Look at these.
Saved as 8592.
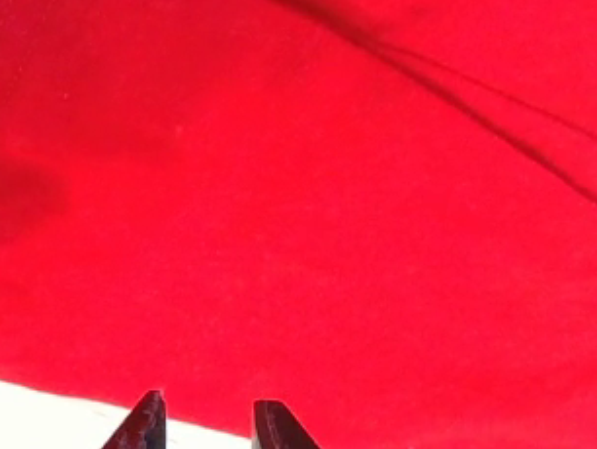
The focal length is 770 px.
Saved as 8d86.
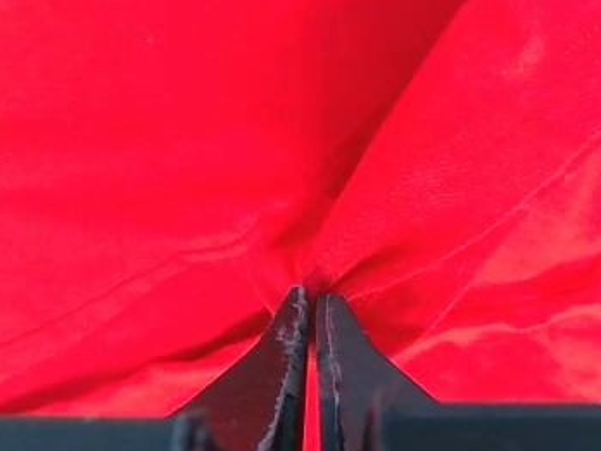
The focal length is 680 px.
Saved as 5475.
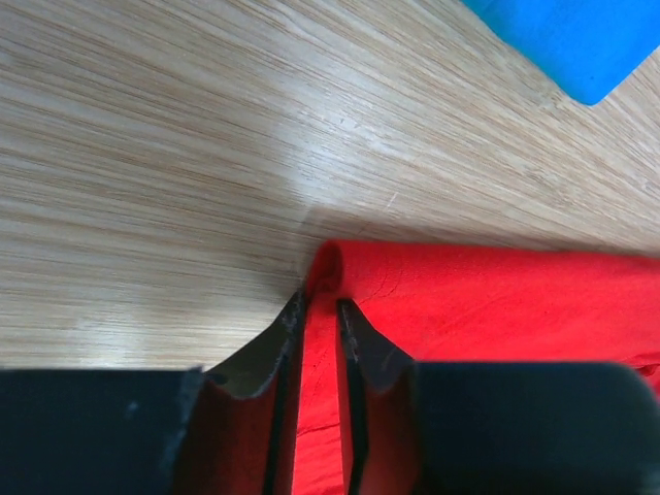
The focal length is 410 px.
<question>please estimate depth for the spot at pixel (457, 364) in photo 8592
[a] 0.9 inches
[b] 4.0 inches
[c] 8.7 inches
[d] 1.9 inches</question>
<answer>c</answer>
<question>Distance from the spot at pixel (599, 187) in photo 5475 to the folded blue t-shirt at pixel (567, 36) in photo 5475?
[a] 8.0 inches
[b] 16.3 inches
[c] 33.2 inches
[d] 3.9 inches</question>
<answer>d</answer>
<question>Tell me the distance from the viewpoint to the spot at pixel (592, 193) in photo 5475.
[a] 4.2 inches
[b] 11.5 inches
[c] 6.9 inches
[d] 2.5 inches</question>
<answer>c</answer>
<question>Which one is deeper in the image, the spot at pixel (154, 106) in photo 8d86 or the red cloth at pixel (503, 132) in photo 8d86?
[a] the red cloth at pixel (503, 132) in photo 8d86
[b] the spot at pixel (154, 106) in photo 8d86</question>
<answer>b</answer>
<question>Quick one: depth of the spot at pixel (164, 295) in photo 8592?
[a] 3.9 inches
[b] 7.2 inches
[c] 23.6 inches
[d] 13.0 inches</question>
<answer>b</answer>
